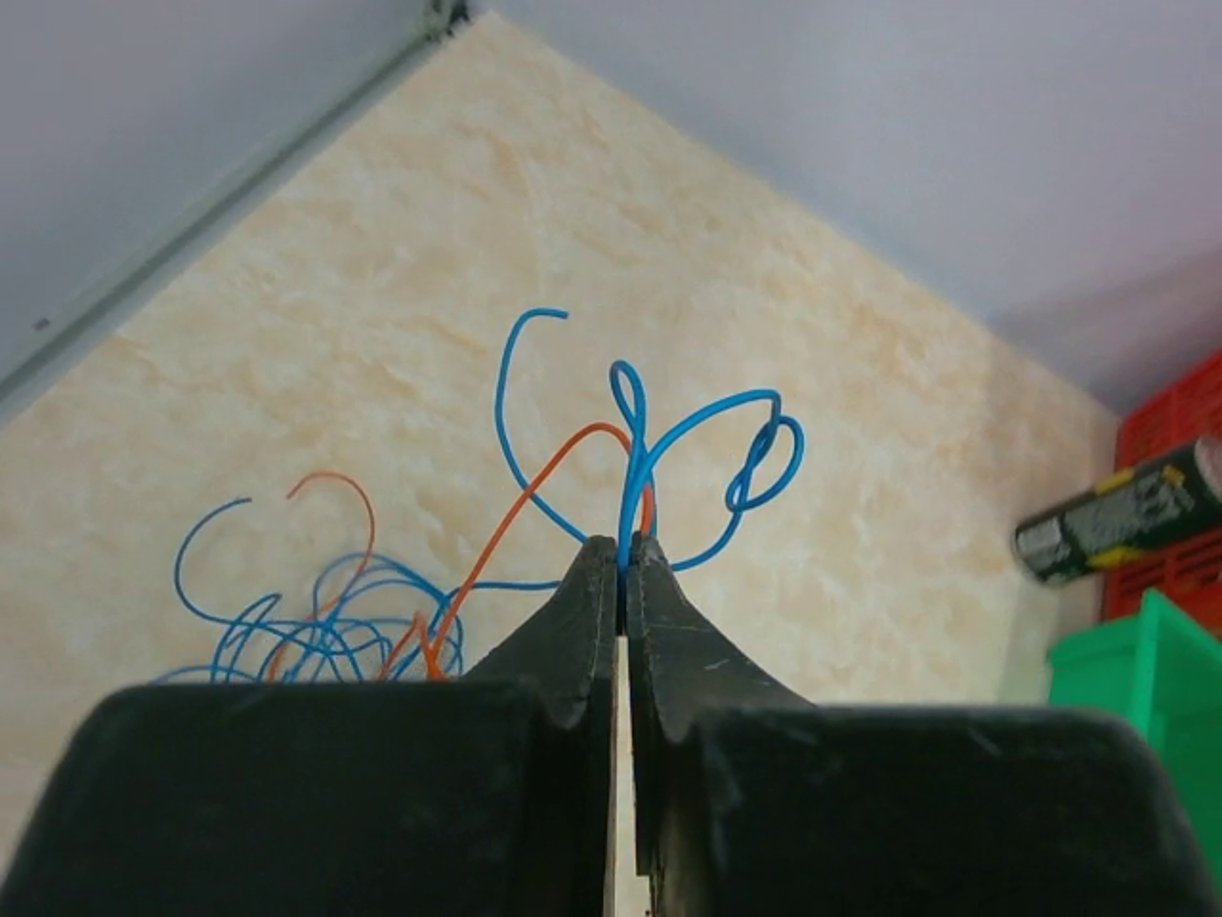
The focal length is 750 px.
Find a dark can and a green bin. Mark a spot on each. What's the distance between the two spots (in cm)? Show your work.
Dark can: pixel (1156, 505), depth: about 47.6 cm
Green bin: pixel (1148, 667), depth: about 45.7 cm
Offset in the image plane: about 10.1 cm
Depth offset = 47.6 - 45.7 = 1.9 cm
Distance = sqrt(offset in the image plane^2 + depth offset^2) = sqrt(10.1^2 + 1.9^2) = 10.3 cm
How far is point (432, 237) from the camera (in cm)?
50.3
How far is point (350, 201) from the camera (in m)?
0.491
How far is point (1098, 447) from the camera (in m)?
0.678
